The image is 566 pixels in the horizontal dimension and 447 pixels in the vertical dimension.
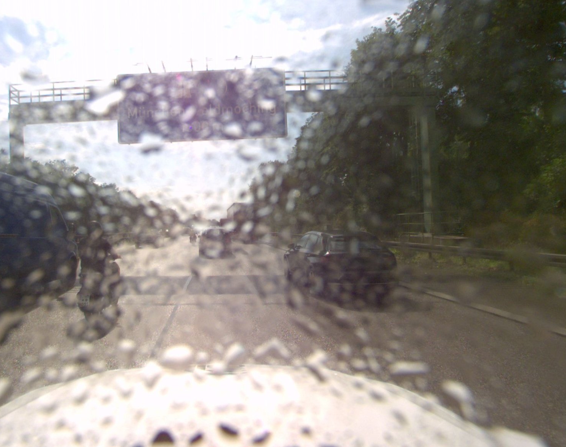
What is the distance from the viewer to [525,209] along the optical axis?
59.2 ft

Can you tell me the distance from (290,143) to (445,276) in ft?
29.1

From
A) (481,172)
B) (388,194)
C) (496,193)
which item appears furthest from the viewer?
(388,194)

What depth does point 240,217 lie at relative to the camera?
120ft

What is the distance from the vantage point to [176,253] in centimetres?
2174

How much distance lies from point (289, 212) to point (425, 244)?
42894mm

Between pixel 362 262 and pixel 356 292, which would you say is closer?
pixel 362 262

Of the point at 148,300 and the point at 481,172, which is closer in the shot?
the point at 148,300

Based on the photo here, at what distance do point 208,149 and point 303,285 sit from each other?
32.6ft

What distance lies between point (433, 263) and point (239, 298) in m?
9.64

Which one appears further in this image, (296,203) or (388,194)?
(296,203)

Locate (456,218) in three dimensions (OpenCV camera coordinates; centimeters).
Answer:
(851, -26, 2120)

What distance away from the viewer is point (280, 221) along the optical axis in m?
59.5

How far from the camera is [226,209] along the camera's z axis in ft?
120

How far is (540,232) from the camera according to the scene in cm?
1525

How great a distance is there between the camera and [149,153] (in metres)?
16.6

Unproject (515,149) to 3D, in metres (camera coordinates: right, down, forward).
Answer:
(11.18, -3.64, 21.29)

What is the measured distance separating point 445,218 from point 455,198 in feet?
3.92

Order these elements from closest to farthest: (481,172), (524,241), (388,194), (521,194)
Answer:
(524,241)
(521,194)
(481,172)
(388,194)

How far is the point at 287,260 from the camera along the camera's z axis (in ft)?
35.6

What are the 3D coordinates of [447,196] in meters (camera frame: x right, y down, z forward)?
(8.59, -1.47, 22.46)

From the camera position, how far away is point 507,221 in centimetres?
1758

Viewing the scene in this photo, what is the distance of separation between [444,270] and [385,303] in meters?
6.34
